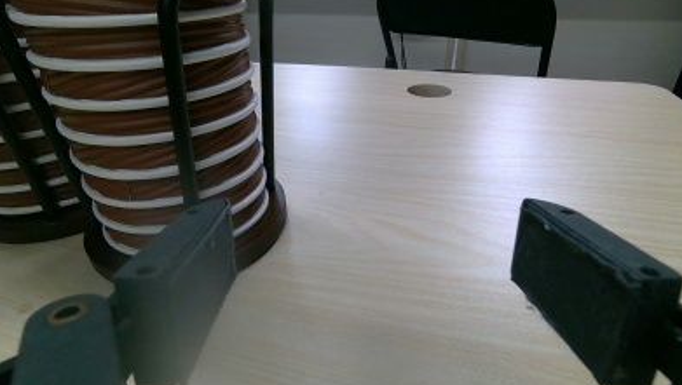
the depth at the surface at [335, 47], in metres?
1.597 metres
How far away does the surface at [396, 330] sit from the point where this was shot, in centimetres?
15.8 centimetres
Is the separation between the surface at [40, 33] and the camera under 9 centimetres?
no
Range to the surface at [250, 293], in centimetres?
17.7 centimetres
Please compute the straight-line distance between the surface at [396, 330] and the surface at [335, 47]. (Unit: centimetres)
158.6 centimetres
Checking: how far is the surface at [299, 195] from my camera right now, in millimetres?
249 millimetres
